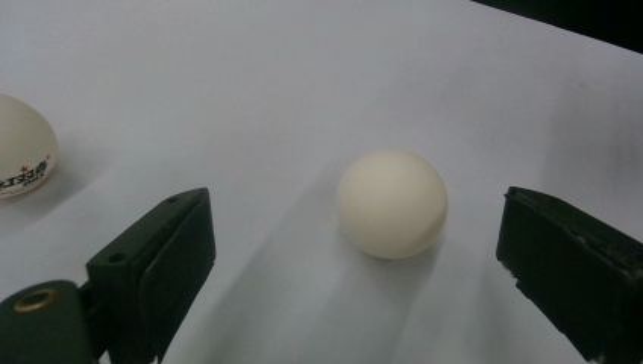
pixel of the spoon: No spoon visible.
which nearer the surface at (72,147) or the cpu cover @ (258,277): Not in the image.
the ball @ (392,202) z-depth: 10.5 cm.
